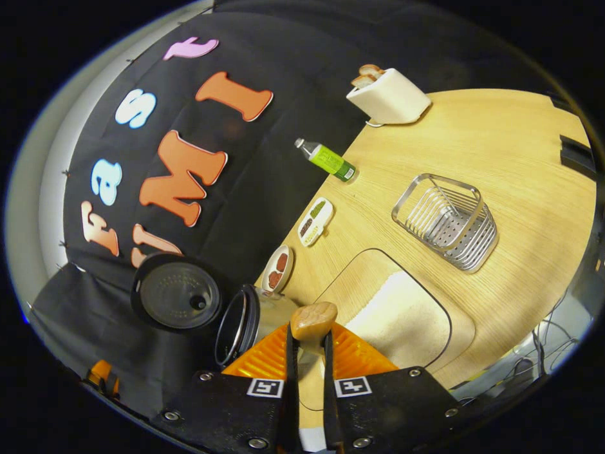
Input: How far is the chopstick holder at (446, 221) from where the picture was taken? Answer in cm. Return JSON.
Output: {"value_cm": 24.6}
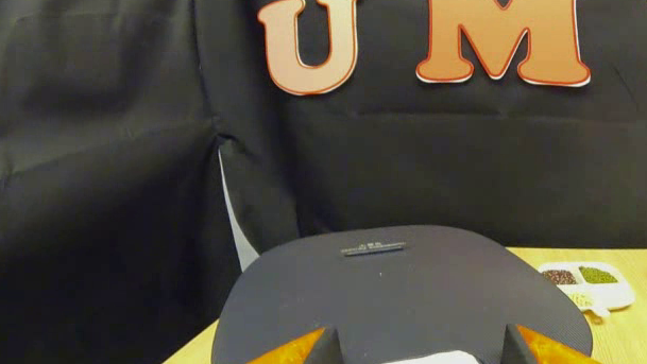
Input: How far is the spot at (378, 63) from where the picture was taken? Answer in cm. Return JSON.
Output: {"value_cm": 71.7}
